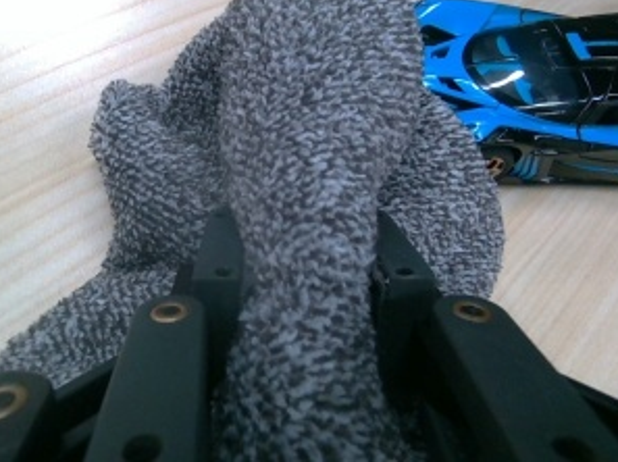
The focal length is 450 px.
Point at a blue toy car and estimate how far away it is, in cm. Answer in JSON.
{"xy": [564, 88], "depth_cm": 14.3}
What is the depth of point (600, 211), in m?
0.16
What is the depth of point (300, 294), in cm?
6.8
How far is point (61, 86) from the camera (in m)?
0.15
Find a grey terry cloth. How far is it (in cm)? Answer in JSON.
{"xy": [292, 127], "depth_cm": 7.9}
